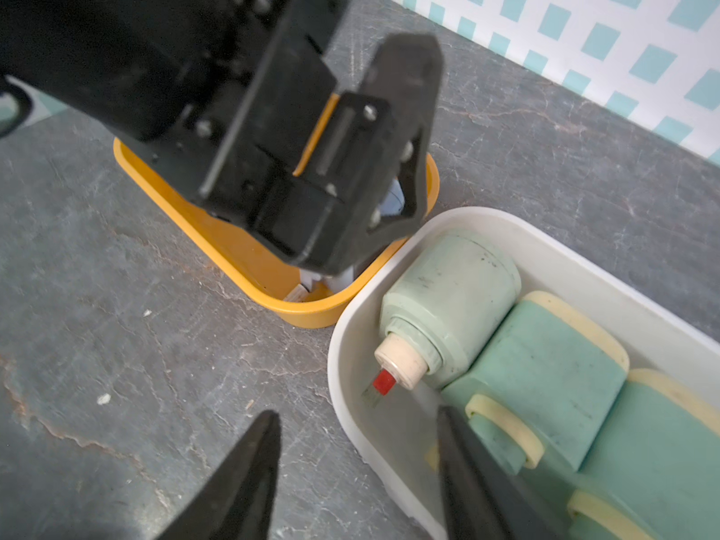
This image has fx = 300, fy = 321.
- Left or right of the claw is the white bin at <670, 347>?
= right
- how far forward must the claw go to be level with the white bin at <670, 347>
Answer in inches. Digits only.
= 2.8
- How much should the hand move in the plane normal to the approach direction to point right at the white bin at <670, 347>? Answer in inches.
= 7.0 to the right, 1.2 down
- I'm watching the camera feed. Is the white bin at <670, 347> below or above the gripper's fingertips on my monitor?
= above
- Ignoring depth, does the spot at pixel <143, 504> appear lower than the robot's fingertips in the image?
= yes
